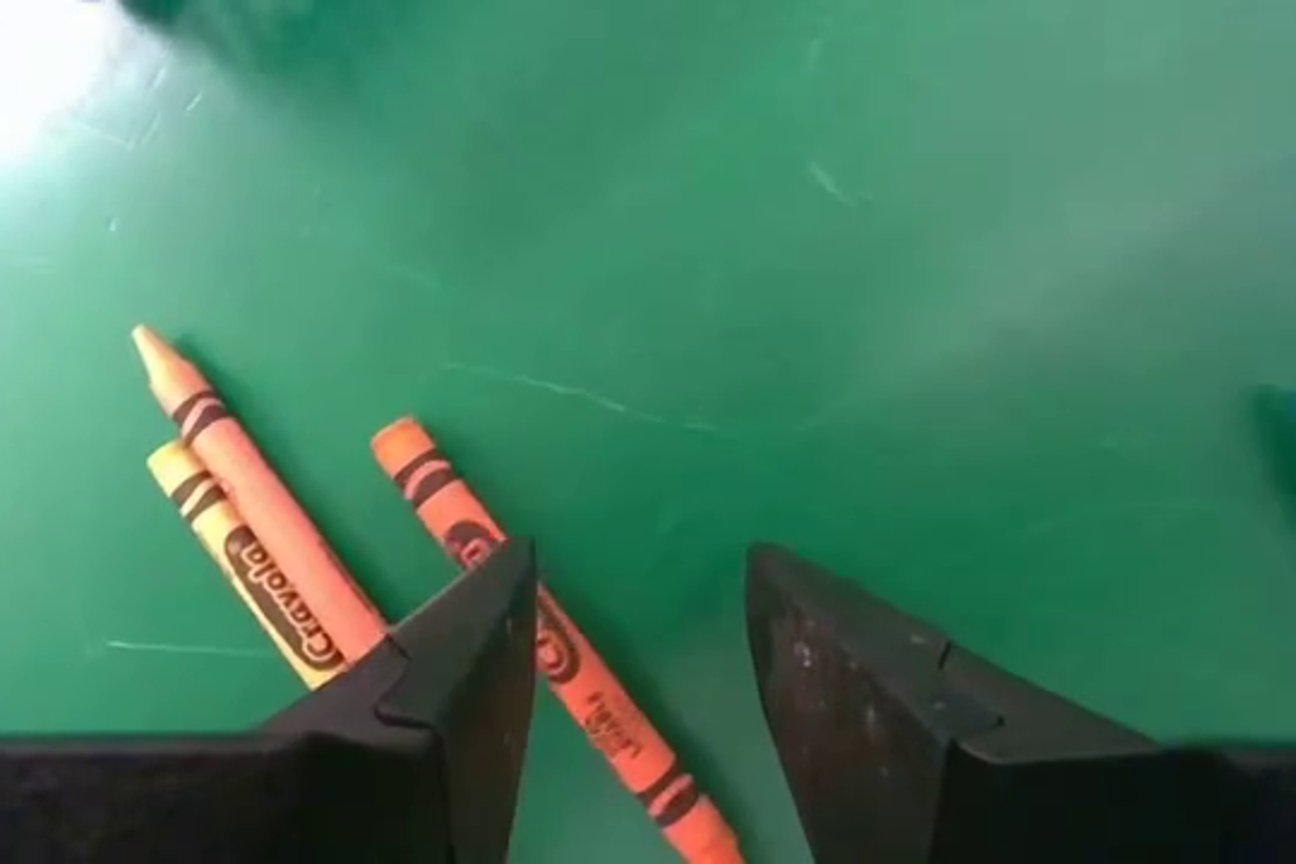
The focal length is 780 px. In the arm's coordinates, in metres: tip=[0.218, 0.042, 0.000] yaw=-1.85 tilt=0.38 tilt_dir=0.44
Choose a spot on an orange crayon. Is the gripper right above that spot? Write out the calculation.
Orange crayon: at (603, 709)
Going straight down, the gripper lands at: (656, 560)
Gap right in the image ≈ -0.007 m
Gap up in the image ≈ -0.022 m
Image right, in the arm's axes = (cos(yaw), sin(yaw)) = (cos(-1.85), sin(-1.85)) = (-0.276, -0.961)
Image up, in the arm's axes = (-sin(yaw), cos(yaw)) = (0.961, -0.276)
Move = gap right · image right + gap up · image up = -0.007 · (-0.276, -0.961) + (-0.022) · (0.961, -0.276) = (-0.019, 0.013) m
Target = tip + move = (0.218, 0.042) + (-0.019, 0.013) = (0.199, 0.055) m
Distance to move = √((-0.019)² + 0.013²) = 0.023 m
Lined up (within 0.02 m)? 0.023 ≥ 0.02, so no
